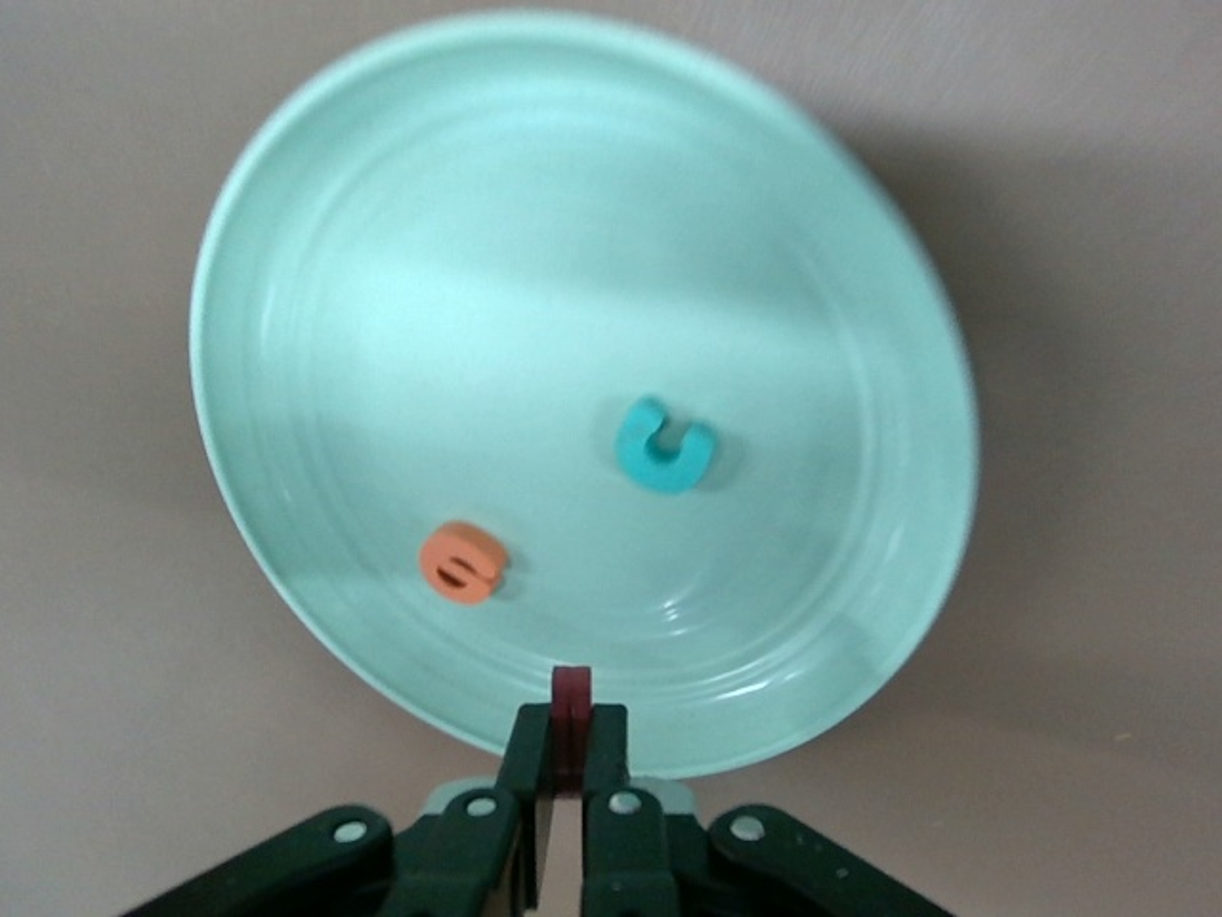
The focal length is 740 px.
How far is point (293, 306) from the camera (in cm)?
18.9
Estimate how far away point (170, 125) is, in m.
0.19
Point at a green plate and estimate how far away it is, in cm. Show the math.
Pixel: (510, 228)
Endpoints: (192, 330), (975, 450)
Size in the image = sqrt((975 - 192)**2 + (450 - 330)**2) = 792 px
Actual size ~ 18.7 cm
Depth = focal length * actual size / size in the image = 740 * 18.7 / 792 = 17.5 cm
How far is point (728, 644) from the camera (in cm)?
20.6
